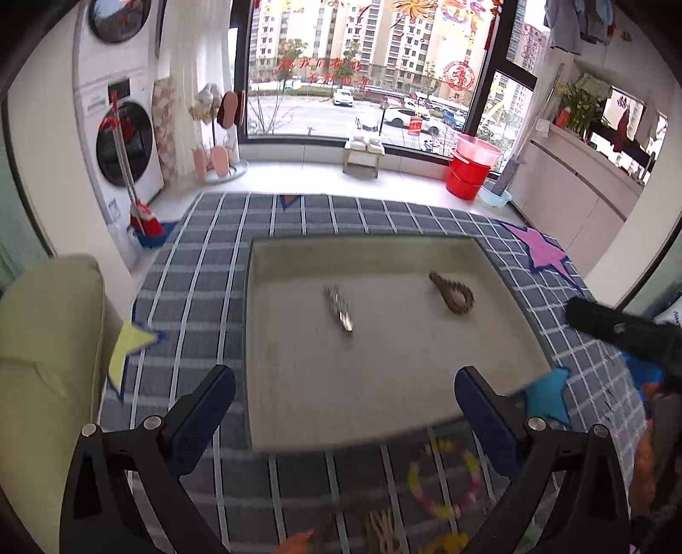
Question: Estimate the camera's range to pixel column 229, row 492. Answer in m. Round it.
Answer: 0.14 m

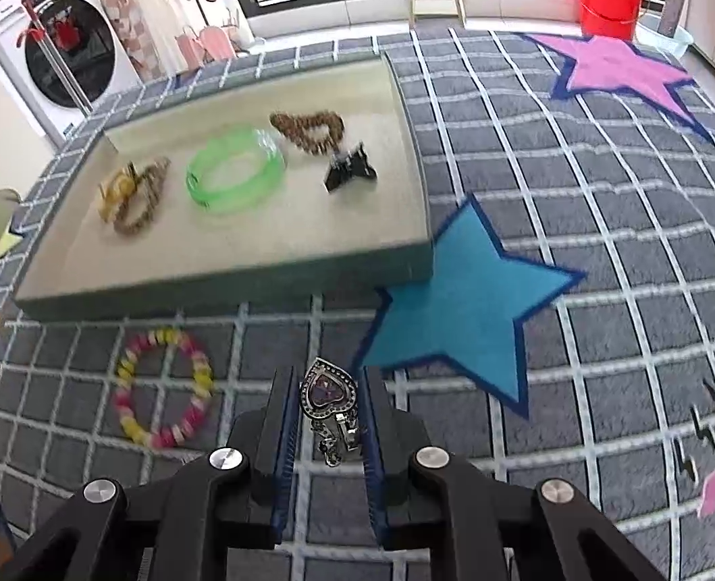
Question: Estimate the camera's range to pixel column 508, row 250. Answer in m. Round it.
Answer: 0.22 m

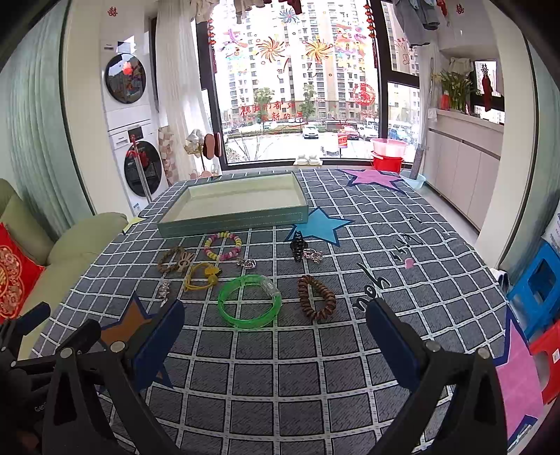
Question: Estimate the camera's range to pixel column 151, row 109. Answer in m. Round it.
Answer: 1.49 m

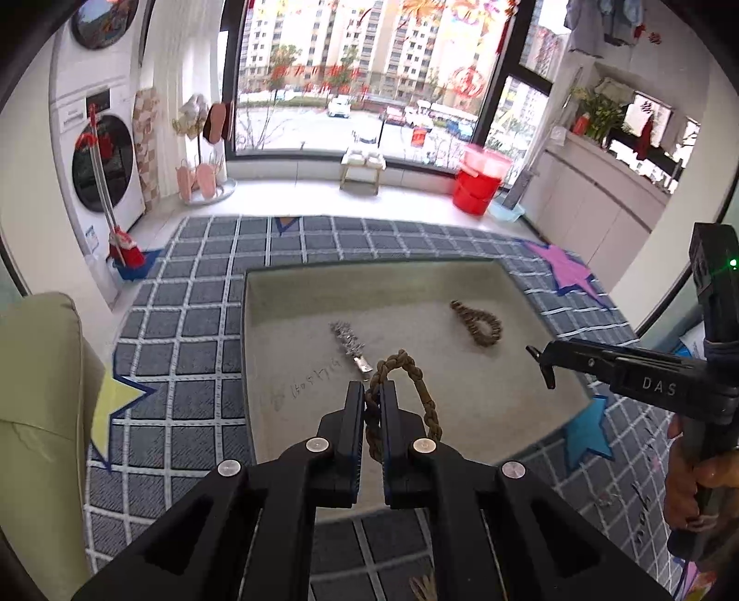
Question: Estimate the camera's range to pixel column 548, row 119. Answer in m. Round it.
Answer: 1.40 m

